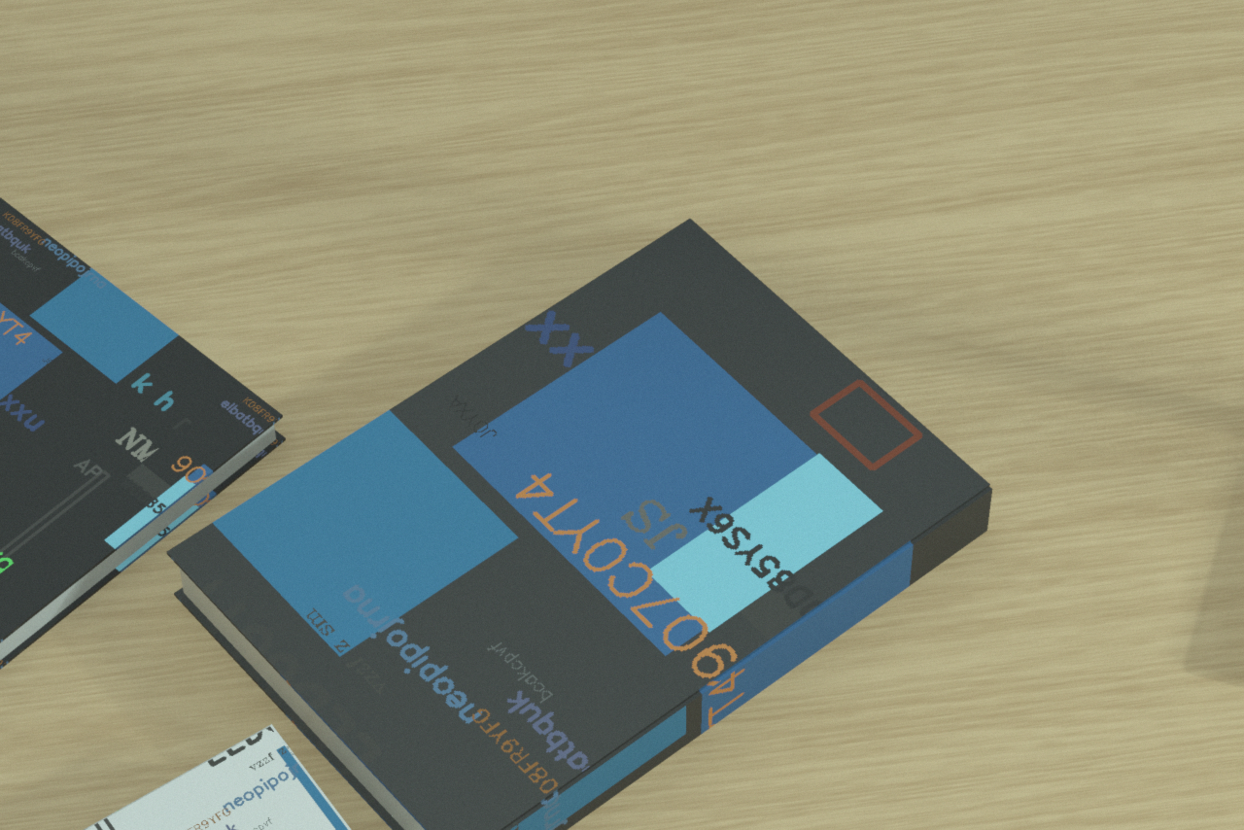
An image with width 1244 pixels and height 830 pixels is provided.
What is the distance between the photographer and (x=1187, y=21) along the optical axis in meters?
1.040

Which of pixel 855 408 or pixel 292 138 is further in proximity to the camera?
pixel 292 138

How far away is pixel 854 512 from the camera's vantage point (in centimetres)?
90.9

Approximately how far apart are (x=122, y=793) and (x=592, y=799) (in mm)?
115

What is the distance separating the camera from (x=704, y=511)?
0.910 meters

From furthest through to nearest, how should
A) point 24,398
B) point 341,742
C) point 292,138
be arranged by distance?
point 292,138, point 24,398, point 341,742

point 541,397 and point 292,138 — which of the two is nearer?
point 541,397

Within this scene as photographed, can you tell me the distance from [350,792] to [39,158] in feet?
0.751

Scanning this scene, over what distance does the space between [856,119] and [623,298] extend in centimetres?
10.6

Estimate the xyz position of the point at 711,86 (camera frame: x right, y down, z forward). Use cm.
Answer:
(2.5, -9.3, 102.6)

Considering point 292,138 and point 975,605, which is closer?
point 975,605

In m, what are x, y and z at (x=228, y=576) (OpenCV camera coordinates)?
(-0.097, 0.040, 0.898)

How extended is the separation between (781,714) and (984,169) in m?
0.190

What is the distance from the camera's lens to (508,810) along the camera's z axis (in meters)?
0.856

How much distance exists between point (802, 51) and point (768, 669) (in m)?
0.218

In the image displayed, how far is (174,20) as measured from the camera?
104.3 centimetres

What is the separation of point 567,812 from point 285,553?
0.099m

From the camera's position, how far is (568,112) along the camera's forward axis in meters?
1.020

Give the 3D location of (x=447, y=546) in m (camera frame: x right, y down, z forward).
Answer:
(-0.043, 0.033, 0.904)

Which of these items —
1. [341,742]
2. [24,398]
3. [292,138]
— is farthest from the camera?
[292,138]

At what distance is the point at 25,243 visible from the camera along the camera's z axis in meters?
0.977

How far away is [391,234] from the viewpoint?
3.255 ft

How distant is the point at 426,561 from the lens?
90.1 centimetres
